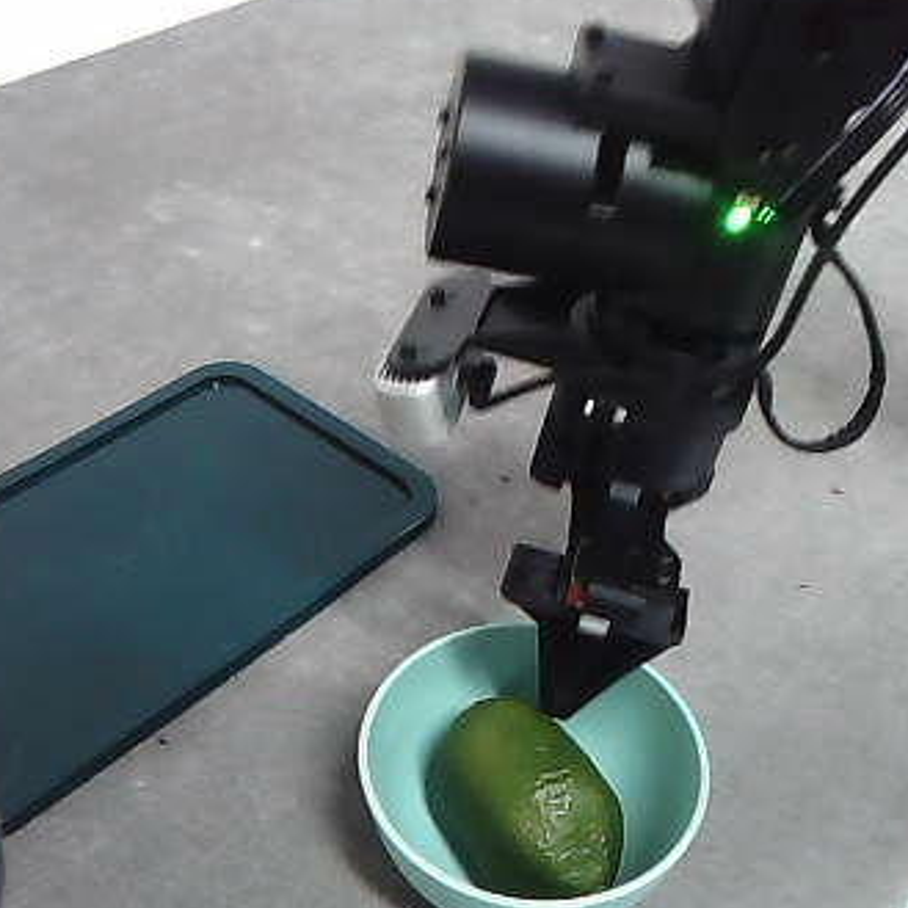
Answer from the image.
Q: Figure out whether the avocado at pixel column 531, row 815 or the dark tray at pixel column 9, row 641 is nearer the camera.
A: The avocado
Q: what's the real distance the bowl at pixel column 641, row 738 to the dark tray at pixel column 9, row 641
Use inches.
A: 10.4 inches
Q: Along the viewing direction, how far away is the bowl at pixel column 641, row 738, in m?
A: 0.471 meters
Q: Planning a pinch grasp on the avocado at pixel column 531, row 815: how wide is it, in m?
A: 0.060 meters
